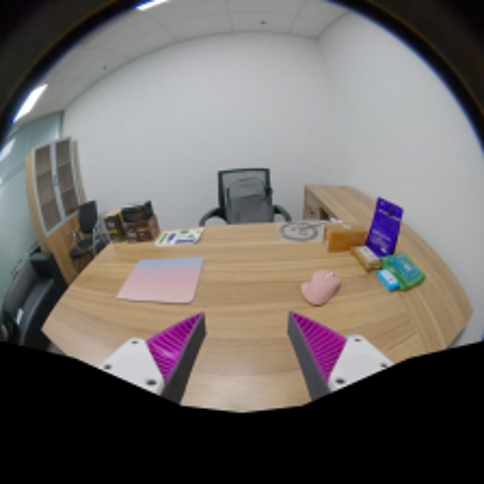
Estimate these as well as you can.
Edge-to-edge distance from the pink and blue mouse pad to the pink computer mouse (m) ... 0.28
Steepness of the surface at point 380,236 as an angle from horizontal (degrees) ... 76
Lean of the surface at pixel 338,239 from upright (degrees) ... 3
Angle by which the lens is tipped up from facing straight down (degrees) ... 61
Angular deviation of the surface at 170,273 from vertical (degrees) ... 88
